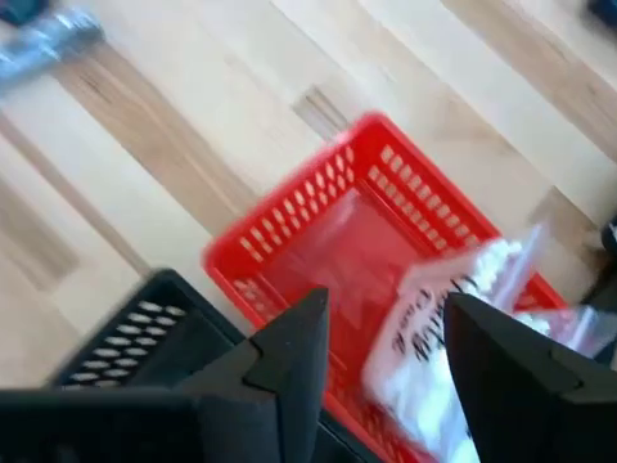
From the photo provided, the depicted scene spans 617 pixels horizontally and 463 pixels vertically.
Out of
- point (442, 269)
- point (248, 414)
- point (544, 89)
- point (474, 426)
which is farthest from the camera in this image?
point (544, 89)

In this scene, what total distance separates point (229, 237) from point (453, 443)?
0.420ft

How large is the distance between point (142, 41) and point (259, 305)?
7.16 inches

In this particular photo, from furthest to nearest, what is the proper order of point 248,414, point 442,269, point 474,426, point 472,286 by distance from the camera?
point 442,269
point 472,286
point 474,426
point 248,414

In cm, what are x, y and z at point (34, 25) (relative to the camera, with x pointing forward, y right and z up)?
(27.1, -16.7, 12.6)

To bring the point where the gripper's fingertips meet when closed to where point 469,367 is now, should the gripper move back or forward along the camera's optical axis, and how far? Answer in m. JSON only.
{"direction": "back", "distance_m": 0.022}

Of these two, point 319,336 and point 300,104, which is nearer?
point 319,336

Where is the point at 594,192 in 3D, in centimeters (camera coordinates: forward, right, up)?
(25.7, 18.9, 2.6)

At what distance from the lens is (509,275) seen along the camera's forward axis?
0.573 feet

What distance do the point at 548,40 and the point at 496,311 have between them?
276mm

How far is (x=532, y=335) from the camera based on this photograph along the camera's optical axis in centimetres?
7.4

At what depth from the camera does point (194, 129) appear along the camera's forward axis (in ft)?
0.858

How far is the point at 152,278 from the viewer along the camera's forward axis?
0.618 feet

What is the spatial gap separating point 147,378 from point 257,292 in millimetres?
71

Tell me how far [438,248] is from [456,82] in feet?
0.381

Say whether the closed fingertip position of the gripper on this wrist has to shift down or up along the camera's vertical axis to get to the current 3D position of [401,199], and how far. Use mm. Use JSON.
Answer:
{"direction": "up", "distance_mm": 37}

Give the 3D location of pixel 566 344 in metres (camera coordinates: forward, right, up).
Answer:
(0.153, 0.100, -0.044)

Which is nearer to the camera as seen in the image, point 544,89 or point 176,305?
point 176,305

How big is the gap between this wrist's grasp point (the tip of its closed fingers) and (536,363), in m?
0.047

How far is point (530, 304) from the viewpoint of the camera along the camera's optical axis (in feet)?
0.647

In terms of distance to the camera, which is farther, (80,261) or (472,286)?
(80,261)

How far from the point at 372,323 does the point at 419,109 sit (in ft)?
0.458

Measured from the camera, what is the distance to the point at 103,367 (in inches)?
7.89

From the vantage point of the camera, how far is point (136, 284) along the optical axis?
0.243m

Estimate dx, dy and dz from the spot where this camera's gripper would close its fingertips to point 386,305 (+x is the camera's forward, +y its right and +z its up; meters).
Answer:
(0.134, 0.025, -0.024)

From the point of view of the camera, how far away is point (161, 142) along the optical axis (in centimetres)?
26.0

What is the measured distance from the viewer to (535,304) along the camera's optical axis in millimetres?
195
